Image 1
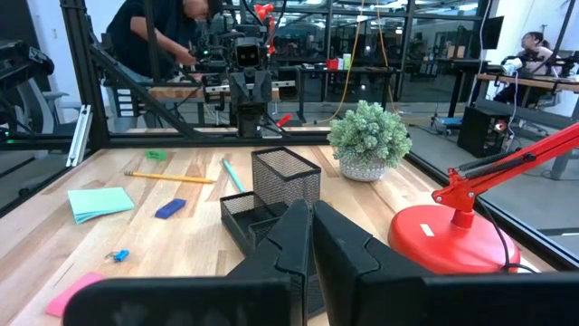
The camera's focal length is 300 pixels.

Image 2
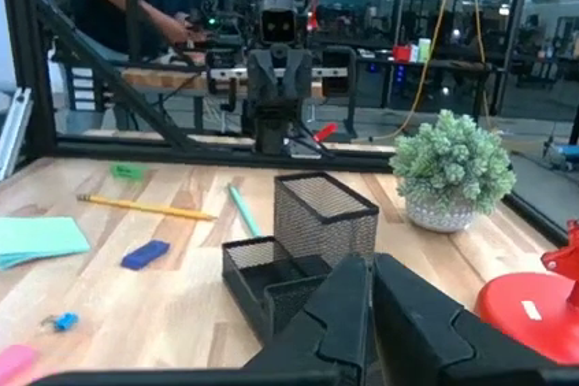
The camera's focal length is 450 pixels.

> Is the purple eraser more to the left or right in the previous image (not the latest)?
left
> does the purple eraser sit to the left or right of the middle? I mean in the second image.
left
